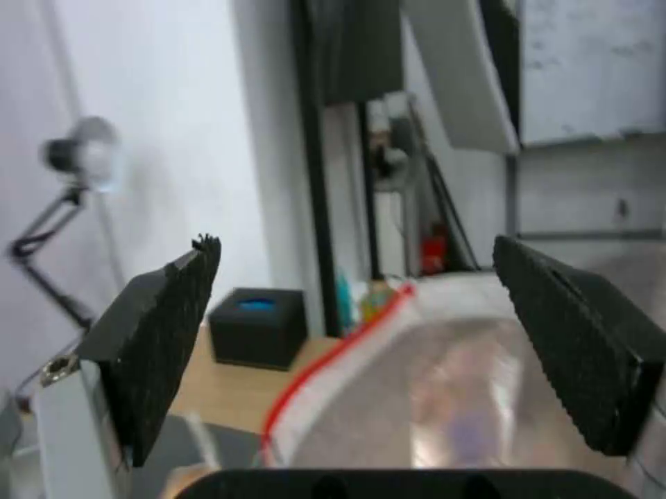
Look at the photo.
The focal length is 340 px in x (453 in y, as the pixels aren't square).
Operator: how far past the point at (304,47) is the point at (583,146), depth-wise
Robot: 163.3 centimetres more distance.
Operator: how far past the point at (230,216) is the point at (365,202), depth-wise
Robot: 56.6 centimetres more distance.
Operator: how far past the point at (27,326) is the point at (494,204), depth-wise
Robot: 151.3 centimetres more distance.
Operator: dist the point at (230,216) to the point at (345,95)?
Robot: I get 36.3 centimetres.
Operator: Can you tell how far the point at (345,95) is from the camera?
Robot: Close to 84.6 centimetres.
Operator: Tell me the distance between the point at (304,47) and the point at (494,204).
Robot: Estimated: 233.8 centimetres.
Operator: Distance from the point at (27,326) to the point at (583,146)?
Robot: 313.6 centimetres or so.
